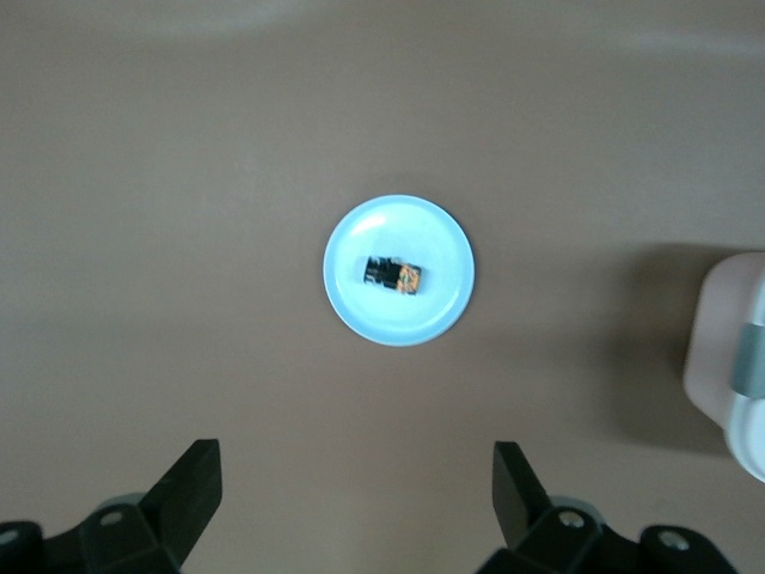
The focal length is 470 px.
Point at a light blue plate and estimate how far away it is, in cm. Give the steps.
Position in the image: (408, 227)
Opposite edges: (324, 270), (473, 270)
Apparent size = 473 - 324 = 149 px
True size ~ 18.6 cm
Distance = focal length * true size / apparent size = 470 * 18.6 / 149 = 58.7 cm
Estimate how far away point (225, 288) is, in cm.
61.6
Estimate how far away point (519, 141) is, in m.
0.55
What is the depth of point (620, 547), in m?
0.10
